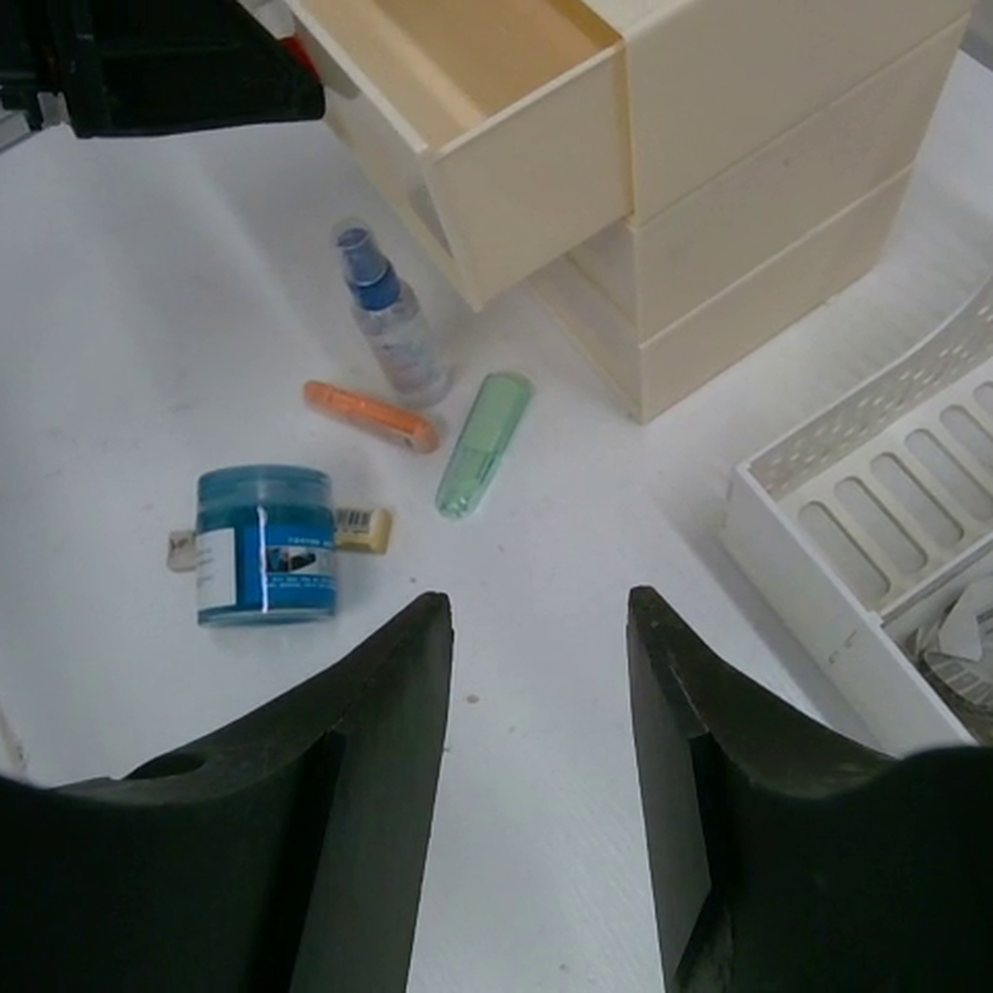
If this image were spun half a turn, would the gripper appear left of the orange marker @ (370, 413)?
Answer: yes
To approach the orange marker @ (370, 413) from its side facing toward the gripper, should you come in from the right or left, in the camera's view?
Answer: right
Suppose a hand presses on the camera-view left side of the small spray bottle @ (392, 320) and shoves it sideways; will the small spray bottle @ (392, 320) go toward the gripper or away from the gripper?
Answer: toward the gripper
